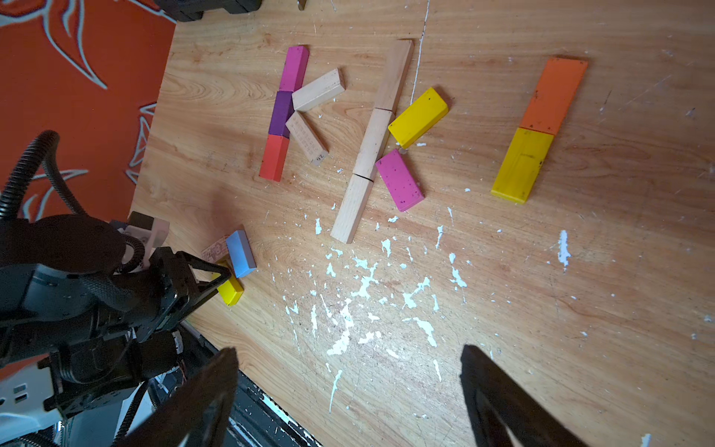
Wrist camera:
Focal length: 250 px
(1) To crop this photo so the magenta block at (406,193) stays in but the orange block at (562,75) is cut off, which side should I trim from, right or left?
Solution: right
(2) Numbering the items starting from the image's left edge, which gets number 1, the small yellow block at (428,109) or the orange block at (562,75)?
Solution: the small yellow block
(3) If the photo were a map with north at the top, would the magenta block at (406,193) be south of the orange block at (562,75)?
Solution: yes
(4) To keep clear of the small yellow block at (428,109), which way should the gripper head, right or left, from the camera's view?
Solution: left
